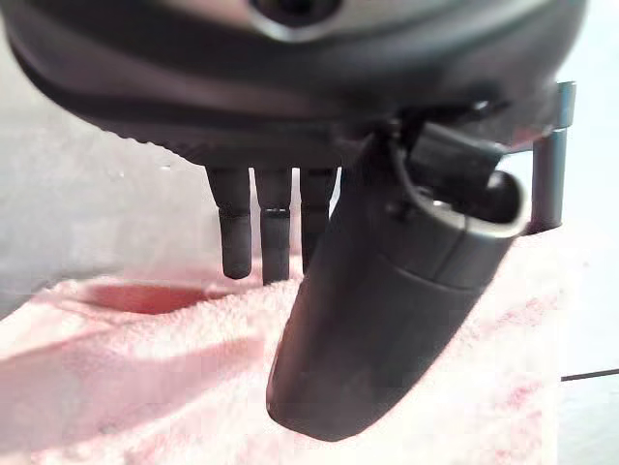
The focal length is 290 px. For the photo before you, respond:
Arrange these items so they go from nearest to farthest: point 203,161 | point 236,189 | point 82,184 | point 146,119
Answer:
point 146,119, point 203,161, point 236,189, point 82,184

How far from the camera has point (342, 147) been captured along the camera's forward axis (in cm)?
6.1

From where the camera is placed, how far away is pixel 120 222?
0.727ft

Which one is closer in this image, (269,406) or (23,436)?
(269,406)

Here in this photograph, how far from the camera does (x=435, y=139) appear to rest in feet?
0.16

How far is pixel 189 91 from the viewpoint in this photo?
47 millimetres

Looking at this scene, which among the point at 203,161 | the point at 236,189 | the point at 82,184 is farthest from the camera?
the point at 82,184

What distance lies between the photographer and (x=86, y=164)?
0.709ft

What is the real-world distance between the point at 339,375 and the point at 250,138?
0.06m

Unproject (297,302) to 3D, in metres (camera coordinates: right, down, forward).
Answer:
(-0.004, 0.016, 0.076)

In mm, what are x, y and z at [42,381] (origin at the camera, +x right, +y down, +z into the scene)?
(-164, 85, 174)

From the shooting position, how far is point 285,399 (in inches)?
3.22

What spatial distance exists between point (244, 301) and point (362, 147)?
14.3 centimetres

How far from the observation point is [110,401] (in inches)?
6.74

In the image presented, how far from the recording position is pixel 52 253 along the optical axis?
22.6 cm

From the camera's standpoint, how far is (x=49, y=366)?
175mm

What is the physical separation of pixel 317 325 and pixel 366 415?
3.0 centimetres

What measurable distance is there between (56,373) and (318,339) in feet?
0.65

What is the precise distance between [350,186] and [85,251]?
24.5 centimetres

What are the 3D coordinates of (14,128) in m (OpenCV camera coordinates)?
(-0.221, -0.085, 0.211)

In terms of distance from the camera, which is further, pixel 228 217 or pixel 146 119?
pixel 228 217

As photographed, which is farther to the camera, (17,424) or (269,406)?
(17,424)

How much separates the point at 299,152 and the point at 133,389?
183 mm
